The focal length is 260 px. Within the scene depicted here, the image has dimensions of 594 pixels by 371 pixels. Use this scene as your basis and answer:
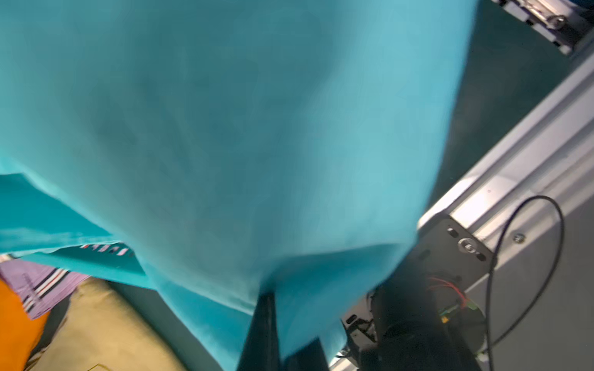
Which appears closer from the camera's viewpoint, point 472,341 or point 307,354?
point 307,354

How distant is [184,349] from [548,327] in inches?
16.80

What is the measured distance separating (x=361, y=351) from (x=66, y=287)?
38.8 centimetres

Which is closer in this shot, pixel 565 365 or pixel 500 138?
pixel 500 138

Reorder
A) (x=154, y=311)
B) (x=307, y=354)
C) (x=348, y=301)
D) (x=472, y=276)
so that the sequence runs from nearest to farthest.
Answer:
(x=307, y=354)
(x=348, y=301)
(x=472, y=276)
(x=154, y=311)

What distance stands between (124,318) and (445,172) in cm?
44.3

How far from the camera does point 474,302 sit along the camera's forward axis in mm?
303

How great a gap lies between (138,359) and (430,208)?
0.424 m

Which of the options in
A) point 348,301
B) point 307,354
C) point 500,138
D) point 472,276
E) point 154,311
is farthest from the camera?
point 154,311

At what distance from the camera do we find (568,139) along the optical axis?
0.255 meters

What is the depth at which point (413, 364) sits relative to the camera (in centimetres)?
19.2

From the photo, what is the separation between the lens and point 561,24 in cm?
27.3

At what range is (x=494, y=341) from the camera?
0.311m

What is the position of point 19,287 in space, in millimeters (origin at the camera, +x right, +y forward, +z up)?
(-398, 336, -137)

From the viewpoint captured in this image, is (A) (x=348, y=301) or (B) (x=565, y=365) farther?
(B) (x=565, y=365)

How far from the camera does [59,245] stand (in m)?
0.165

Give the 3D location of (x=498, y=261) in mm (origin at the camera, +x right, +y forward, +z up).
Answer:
(200, 289, -70)

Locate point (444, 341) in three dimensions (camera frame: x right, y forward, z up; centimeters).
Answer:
(10.6, 20.9, -10.6)

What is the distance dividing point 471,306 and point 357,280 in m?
0.261

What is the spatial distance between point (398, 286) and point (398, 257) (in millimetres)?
187

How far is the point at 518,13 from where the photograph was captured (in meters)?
0.243

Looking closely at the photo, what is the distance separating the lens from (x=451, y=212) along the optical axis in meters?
0.283

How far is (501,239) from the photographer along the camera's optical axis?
0.280 m
